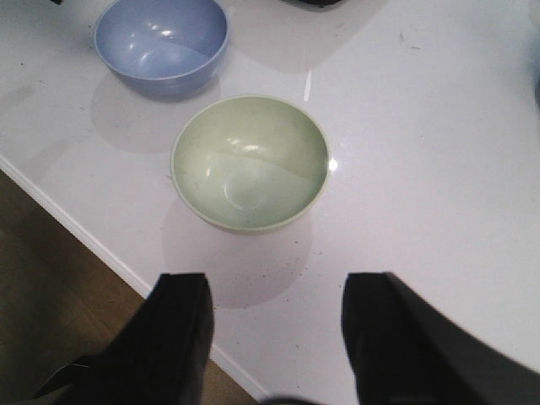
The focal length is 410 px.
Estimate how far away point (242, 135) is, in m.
0.39
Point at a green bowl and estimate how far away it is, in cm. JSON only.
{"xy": [250, 158], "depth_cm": 39.2}
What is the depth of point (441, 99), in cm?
45.4
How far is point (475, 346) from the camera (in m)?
0.08
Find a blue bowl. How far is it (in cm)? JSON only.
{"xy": [164, 45], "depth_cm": 48.0}
